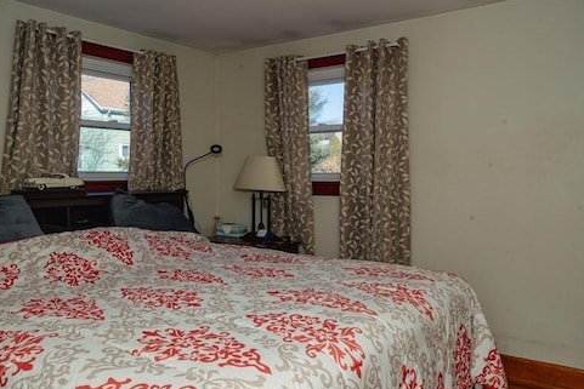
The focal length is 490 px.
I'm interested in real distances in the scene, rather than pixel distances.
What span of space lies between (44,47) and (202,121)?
58.9 inches

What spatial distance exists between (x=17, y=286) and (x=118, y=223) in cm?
100

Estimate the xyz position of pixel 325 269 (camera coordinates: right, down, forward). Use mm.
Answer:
(167, 374, 2438)

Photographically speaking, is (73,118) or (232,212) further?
(232,212)

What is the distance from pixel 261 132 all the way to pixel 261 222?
0.76 m

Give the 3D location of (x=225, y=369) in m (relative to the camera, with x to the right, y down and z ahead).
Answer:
(-0.16, 0.43, 1.18)

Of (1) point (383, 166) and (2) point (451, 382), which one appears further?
(1) point (383, 166)

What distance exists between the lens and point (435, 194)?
3472 millimetres

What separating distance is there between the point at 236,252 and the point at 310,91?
5.52 feet

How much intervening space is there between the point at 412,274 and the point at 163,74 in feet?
8.14

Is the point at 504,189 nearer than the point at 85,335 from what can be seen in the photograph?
No

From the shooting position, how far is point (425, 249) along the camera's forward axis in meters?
3.51

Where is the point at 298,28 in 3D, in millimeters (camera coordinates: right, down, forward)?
(40, -1212, 3677)

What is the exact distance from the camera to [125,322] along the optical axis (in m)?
1.55

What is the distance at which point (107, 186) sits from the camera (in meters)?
3.54

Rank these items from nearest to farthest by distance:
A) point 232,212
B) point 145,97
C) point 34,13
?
point 34,13, point 145,97, point 232,212

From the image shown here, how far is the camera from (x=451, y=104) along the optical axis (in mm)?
3417

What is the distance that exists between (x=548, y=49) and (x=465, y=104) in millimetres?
547

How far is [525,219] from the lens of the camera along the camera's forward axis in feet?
10.4

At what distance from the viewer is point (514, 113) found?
3198 mm

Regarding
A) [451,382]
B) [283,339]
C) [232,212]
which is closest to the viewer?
[283,339]

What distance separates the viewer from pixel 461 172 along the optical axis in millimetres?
3374

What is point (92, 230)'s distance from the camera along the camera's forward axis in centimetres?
259
